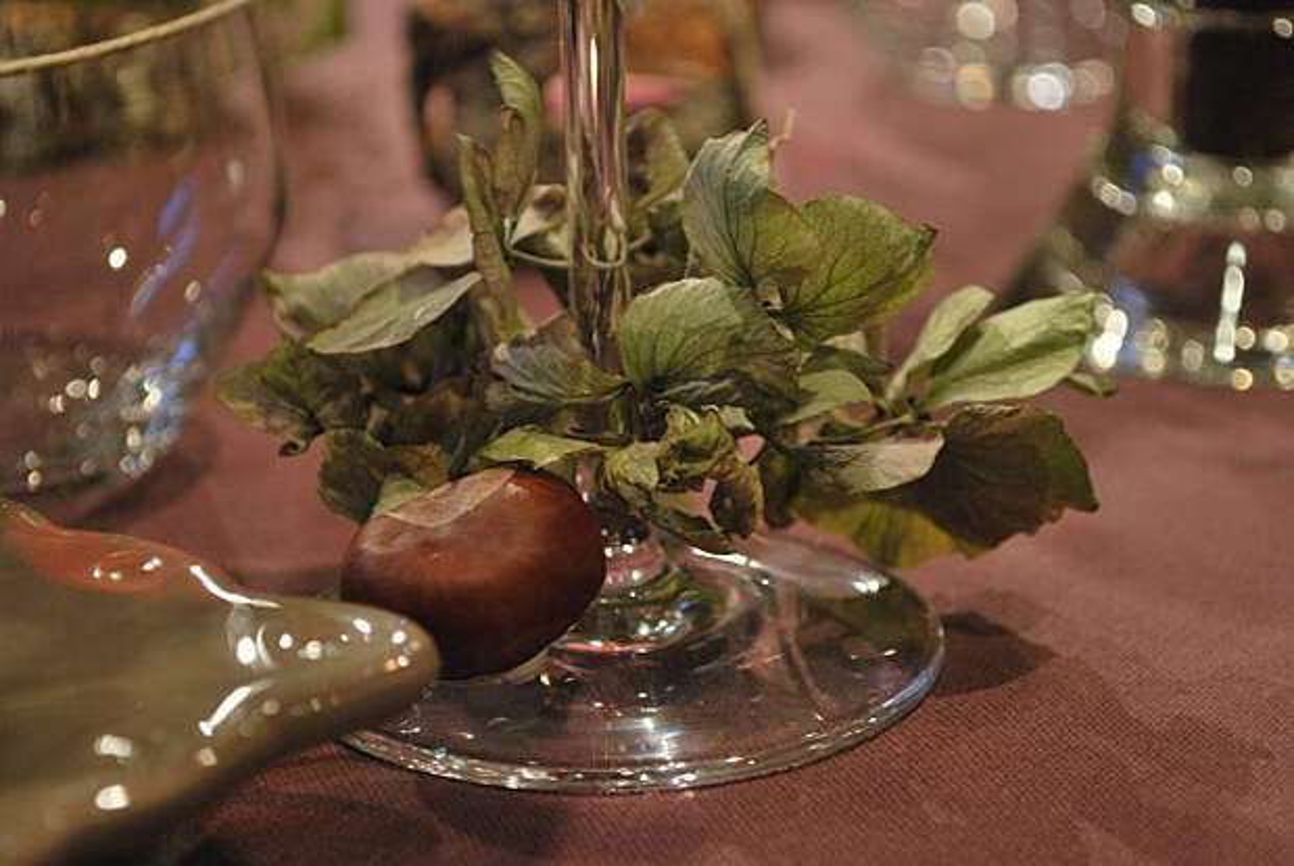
Q1. Judging by the image, how wide do you think the brown chestnut is?
A1. around 2.8 cm

Q2. Give me the depth of the wine glass foot.
A2. around 35.6 cm

Q3. Need to know how long the dried leaf sprig is before moving on.
A3. around 9.5 cm

Q4. how far away is the brown chestnut at (483, 566) from the dried leaf sprig at (683, 368)
A4. around 3.3 cm

